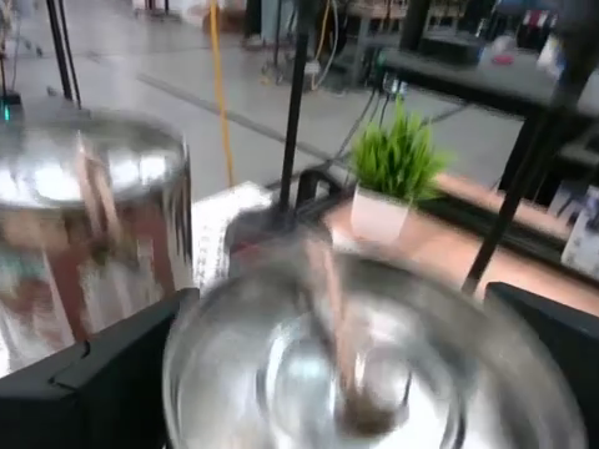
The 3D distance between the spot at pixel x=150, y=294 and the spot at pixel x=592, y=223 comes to 61 centimeters.
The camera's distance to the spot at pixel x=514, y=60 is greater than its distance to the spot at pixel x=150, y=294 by 88 centimeters.
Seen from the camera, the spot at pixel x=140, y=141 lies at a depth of 15 centimeters.
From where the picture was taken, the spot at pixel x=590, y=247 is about 51 centimeters away.
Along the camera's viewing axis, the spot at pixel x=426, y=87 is 87 centimeters out.
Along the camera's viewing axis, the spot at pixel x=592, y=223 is 54 centimeters out.
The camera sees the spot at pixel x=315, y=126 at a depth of 346 centimeters.
